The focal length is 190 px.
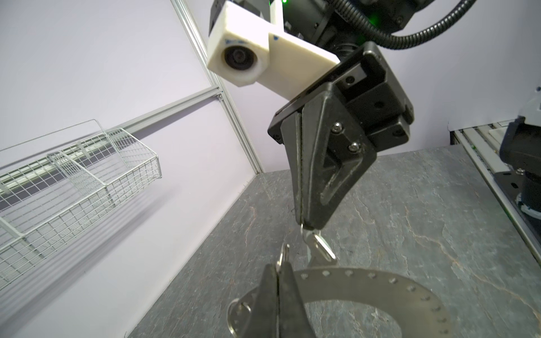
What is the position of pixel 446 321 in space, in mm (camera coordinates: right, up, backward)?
(85, -71, -93)

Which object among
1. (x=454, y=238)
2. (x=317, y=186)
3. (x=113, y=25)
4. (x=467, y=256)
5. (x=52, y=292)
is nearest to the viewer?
(x=317, y=186)

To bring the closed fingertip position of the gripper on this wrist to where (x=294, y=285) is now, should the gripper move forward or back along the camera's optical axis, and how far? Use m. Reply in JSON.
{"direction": "back", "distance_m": 0.017}

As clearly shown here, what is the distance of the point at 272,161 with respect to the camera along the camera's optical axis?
888 mm

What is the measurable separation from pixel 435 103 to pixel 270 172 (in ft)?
1.983

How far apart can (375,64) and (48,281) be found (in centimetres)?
64.2

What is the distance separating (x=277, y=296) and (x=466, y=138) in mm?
710

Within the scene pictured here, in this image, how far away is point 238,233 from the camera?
1.908 feet

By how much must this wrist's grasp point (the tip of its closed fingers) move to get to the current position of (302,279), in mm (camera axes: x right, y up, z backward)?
(16, -3, -2)

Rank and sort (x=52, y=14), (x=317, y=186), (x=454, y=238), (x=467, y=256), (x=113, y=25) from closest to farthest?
(x=317, y=186), (x=467, y=256), (x=454, y=238), (x=52, y=14), (x=113, y=25)

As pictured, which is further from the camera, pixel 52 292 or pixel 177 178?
pixel 177 178

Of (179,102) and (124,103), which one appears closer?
(124,103)

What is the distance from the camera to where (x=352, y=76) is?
0.425 feet

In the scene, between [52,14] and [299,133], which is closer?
[299,133]

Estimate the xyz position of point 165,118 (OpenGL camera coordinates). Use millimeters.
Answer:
(-334, 139, -583)

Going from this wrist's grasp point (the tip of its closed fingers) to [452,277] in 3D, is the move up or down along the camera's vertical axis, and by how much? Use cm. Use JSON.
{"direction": "down", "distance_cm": 10.4}

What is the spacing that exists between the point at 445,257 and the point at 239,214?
539 millimetres

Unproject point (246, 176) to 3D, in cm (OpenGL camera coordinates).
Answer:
(-12.6, -4.4, -89.8)

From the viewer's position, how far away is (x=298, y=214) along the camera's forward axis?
4.70 inches

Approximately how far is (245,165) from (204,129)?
0.816 feet

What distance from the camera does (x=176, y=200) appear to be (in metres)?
0.612

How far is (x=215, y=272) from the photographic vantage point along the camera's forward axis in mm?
487

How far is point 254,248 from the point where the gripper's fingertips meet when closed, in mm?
437

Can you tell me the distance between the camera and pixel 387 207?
17.04 inches

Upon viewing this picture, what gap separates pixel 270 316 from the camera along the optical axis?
6.3 cm

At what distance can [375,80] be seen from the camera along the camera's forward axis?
125mm

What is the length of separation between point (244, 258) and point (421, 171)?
0.496 m
